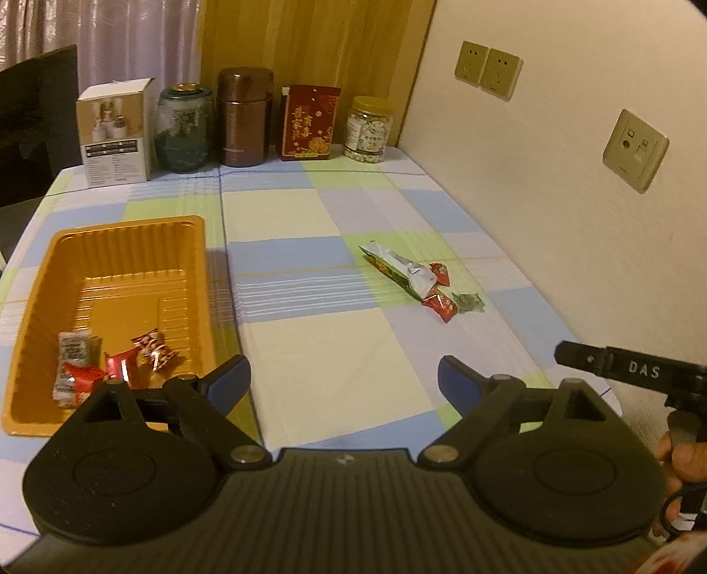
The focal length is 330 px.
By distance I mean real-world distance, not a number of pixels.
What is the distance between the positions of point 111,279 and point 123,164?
26.9 cm

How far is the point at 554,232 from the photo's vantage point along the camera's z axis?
0.45 m

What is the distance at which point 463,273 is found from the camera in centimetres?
49.1

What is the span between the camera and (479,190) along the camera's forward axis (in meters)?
0.60

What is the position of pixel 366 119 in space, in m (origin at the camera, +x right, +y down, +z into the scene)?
(0.048, -0.346, 0.655)

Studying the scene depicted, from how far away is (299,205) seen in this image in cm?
54.8

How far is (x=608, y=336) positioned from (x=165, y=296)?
615 millimetres

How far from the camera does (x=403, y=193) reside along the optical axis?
0.65 m

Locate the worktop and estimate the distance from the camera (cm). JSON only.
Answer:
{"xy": [336, 353], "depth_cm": 34.9}

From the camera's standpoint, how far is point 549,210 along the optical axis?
0.46 metres

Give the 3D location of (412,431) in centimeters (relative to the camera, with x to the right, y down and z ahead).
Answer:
(6.8, 14.9, 29.5)

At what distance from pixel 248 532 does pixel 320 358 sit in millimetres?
305

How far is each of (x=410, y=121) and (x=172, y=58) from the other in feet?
3.60

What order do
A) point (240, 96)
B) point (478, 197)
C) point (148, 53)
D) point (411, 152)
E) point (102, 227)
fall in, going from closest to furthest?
point (102, 227), point (240, 96), point (478, 197), point (411, 152), point (148, 53)

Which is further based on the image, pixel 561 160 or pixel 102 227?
pixel 561 160

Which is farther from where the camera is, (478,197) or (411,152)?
(411,152)

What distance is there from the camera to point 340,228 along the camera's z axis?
0.52 metres

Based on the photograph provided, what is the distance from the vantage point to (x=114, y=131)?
0.43 meters

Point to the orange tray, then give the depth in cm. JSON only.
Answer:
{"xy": [133, 230], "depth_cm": 34.5}
